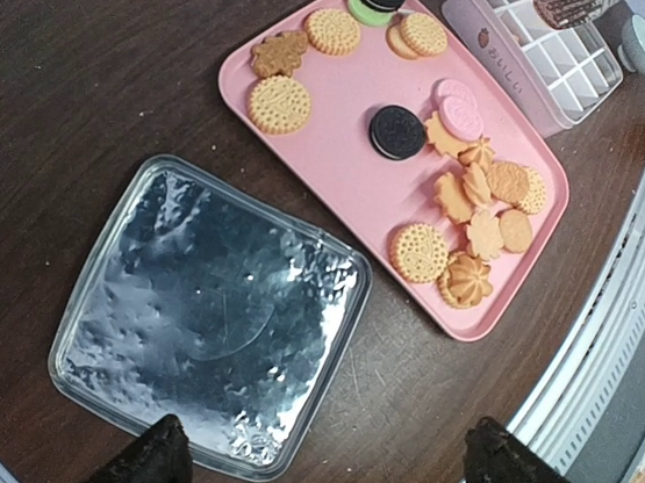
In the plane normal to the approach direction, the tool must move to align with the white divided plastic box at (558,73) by 23.2 cm to the right and 10.6 cm up.
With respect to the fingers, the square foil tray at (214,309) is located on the left.
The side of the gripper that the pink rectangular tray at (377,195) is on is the right.
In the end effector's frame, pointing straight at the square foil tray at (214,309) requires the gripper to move down.
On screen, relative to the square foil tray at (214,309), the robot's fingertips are lower.
